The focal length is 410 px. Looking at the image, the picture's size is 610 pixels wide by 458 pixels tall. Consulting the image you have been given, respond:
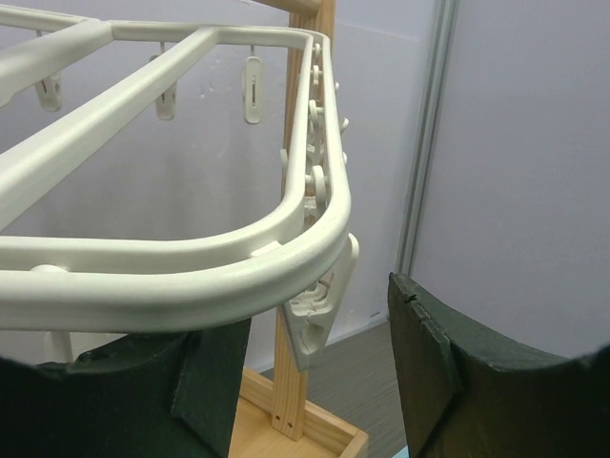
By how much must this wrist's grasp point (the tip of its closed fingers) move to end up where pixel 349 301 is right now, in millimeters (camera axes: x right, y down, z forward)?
(87, 132, 700)

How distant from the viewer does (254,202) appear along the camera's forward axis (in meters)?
0.646

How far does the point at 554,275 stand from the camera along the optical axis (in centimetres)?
65.1

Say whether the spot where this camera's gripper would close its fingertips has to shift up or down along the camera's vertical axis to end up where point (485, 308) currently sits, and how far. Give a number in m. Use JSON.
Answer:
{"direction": "down", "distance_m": 0.132}

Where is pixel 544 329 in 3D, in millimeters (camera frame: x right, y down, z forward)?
(407, 170, 671)

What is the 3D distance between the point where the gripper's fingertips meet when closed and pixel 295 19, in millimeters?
350

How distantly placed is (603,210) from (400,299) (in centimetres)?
62.2

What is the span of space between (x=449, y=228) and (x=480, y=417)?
0.791m

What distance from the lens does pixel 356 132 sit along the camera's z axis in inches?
28.61

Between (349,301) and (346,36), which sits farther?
(349,301)

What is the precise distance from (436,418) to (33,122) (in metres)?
0.503

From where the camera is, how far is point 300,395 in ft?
1.821

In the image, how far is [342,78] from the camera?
0.680 metres

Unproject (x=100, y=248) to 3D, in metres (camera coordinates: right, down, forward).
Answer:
(-0.039, 0.004, 0.080)

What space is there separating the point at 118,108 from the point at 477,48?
0.731 m

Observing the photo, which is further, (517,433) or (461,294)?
(461,294)

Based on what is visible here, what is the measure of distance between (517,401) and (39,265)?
0.085m

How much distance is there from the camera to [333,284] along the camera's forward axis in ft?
0.453

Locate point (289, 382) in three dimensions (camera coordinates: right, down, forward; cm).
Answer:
(-2.0, 20.6, 55.3)

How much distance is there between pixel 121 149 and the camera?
1.690 ft

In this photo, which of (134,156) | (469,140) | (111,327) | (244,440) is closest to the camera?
(111,327)

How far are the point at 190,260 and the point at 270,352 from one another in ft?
2.337

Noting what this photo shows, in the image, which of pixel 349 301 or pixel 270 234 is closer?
pixel 270 234

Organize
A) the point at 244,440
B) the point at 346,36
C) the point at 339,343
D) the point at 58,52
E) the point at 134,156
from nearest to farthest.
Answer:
the point at 58,52
the point at 134,156
the point at 244,440
the point at 346,36
the point at 339,343

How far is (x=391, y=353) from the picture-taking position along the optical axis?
31.26 inches

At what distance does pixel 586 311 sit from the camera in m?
0.615

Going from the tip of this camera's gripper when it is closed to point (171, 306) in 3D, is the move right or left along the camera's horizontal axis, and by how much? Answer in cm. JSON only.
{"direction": "left", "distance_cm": 3.0}
